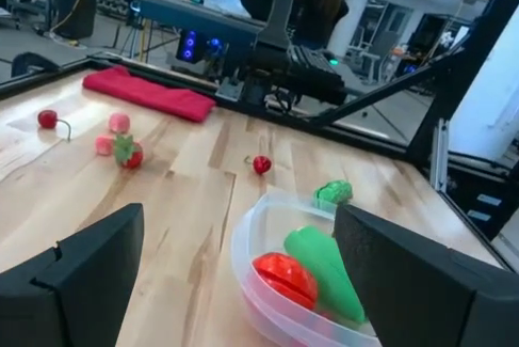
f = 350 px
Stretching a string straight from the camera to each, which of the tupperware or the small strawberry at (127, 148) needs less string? the tupperware
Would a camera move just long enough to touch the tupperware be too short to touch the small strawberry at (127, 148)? yes
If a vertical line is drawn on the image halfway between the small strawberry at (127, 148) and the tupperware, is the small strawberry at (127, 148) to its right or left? left
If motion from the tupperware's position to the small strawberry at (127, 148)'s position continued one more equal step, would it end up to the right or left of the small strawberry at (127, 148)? left
